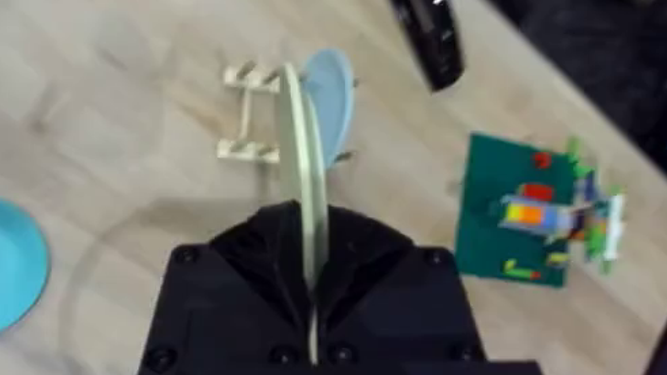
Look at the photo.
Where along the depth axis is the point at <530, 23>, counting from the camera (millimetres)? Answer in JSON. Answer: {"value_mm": 1747}
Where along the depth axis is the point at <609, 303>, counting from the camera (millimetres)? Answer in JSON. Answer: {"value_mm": 658}
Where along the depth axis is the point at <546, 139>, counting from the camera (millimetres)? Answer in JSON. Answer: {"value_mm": 621}
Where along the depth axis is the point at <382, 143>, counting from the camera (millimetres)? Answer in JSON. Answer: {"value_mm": 535}
